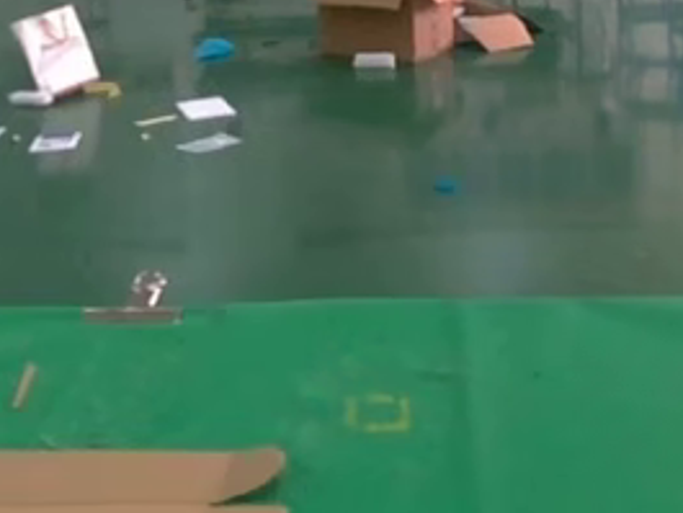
pixel [632, 96]/pixel [235, 34] closer to camera:
pixel [632, 96]
distance camera to pixel [661, 176]:
10.9 ft
depth at pixel [565, 230]:
9.8 ft
direct distance pixel [65, 199]–pixel [632, 96]:
7.7 ft
deeper of pixel [215, 411] and pixel [122, 153]:
pixel [122, 153]
measured depth of pixel [65, 199]:
10.7 ft
estimated 3D distance, pixel [122, 153] to pixel [215, 411]:
10.2 ft
